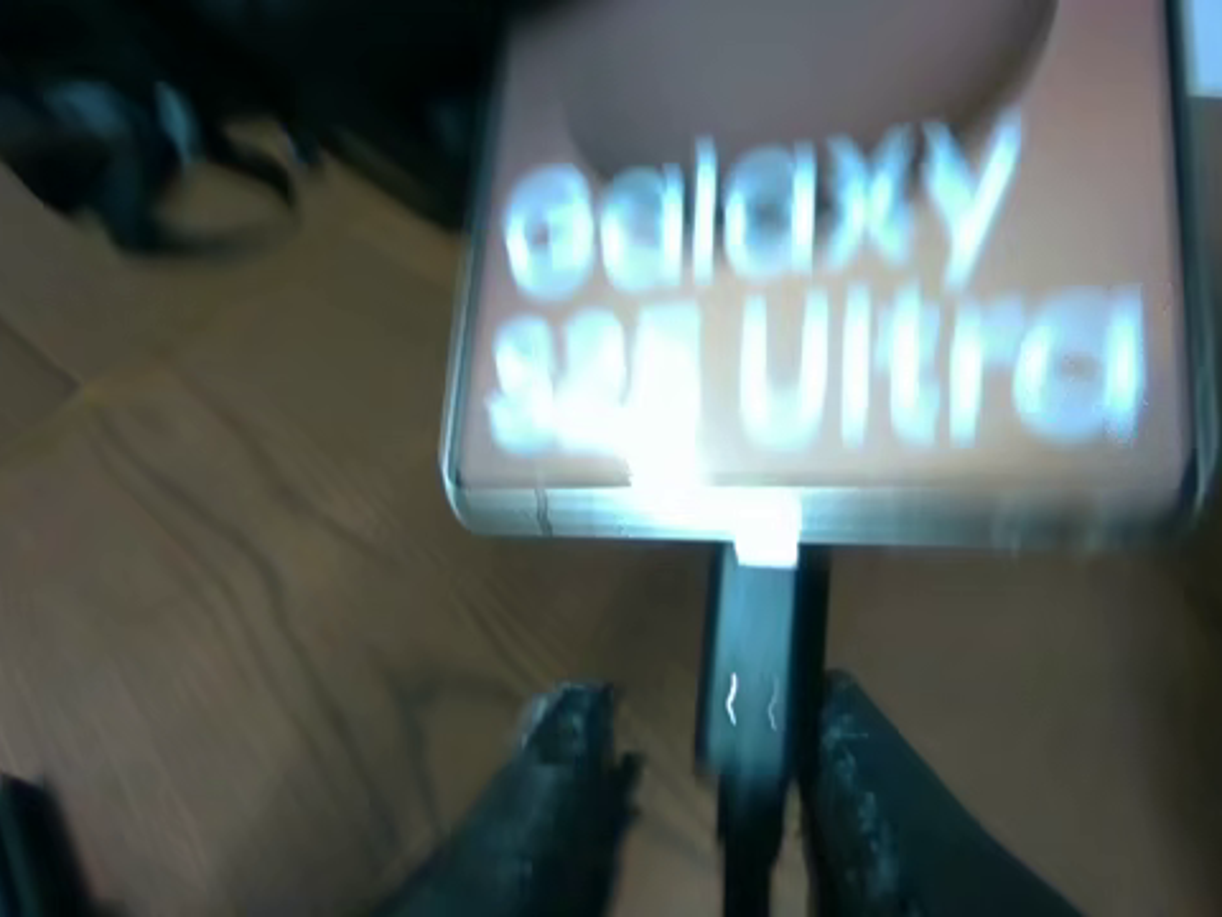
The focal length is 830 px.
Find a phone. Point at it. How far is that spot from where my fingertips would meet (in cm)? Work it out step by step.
Where the fingertips would meet: pixel (685, 757), depth ≈ 9.5 cm
Phone: pixel (833, 327), depth ≈ 8.0 cm
Forward = object depth - fingertip depth = 8.0 - 9.5 = -1.5 cm
Right of the fingertips ≈ 1.4 cm
Down from the fingertips ≈ -4.7 cm
Straight-line distance = sqrt(forward^2 + right^2 + down^2) = sqrt((-1.5)^2 + 1.4^2 + (-4.7)^2) = 5.1 cm
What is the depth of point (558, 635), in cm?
38.8
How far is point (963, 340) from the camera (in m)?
0.07
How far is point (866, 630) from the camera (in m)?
0.34
